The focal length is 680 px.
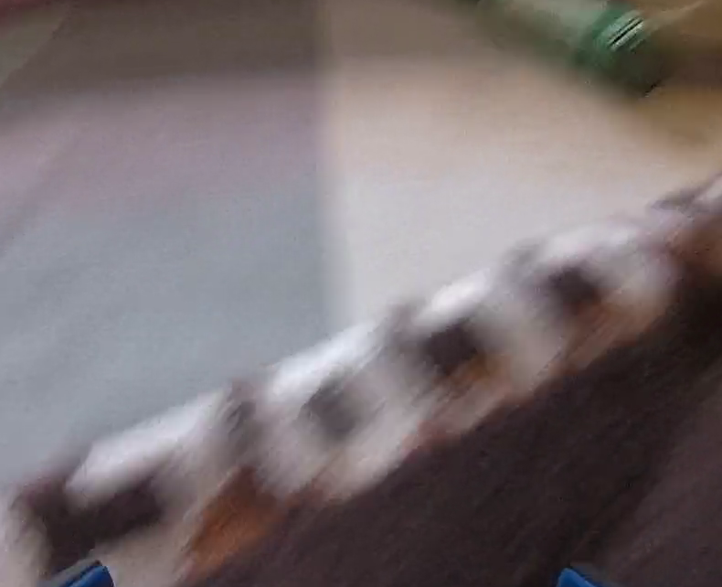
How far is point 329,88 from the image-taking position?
394mm

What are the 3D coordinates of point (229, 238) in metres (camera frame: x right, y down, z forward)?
(-0.055, -0.024, 0.285)

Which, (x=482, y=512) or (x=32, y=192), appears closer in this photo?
(x=482, y=512)

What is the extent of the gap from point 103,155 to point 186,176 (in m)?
0.062

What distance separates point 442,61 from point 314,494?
0.324 m

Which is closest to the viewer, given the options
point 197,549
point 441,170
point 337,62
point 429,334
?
point 197,549

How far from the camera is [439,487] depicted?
0.597ft

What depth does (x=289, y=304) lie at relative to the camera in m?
0.252

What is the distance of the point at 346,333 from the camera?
9.41 inches

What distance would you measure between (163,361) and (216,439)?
54 mm

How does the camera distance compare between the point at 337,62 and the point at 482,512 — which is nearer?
the point at 482,512

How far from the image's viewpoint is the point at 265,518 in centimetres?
17.5

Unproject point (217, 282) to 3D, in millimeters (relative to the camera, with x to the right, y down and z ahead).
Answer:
(-56, -5, 264)

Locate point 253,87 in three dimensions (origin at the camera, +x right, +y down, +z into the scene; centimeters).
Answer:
(-6.4, -12.8, 40.0)

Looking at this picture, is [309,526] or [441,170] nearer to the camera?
[309,526]

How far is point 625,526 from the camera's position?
0.174 metres

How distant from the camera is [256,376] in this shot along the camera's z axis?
0.740 ft

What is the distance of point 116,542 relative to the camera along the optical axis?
0.168m

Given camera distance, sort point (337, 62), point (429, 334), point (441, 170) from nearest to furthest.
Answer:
point (429, 334), point (441, 170), point (337, 62)

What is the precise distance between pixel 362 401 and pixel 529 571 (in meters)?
0.070

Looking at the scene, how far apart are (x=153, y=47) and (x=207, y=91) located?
11.1cm

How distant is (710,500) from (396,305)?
129mm

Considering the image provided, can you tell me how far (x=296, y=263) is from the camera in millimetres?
271
